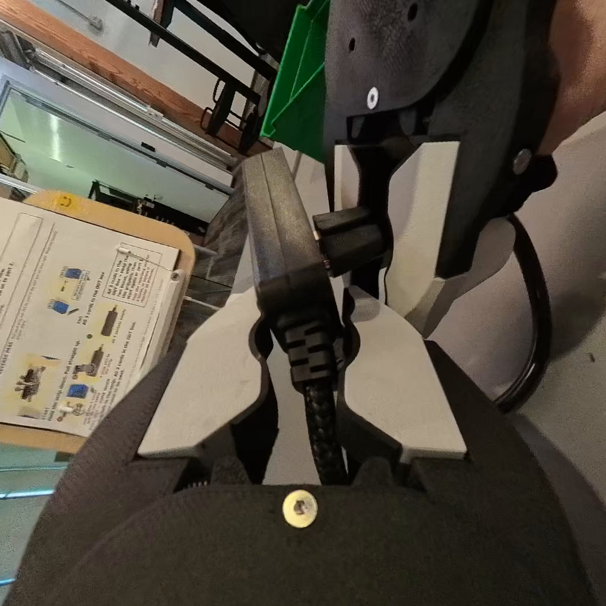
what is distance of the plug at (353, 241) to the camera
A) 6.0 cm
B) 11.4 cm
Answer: B) 11.4 cm
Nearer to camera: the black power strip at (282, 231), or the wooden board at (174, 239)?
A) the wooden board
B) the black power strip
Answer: B) the black power strip
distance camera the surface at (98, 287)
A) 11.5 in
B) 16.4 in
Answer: B) 16.4 in
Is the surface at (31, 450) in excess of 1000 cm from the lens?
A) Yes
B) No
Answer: B) No
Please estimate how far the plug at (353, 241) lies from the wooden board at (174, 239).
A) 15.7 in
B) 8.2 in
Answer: A) 15.7 in
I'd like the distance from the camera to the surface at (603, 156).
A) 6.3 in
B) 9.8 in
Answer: A) 6.3 in
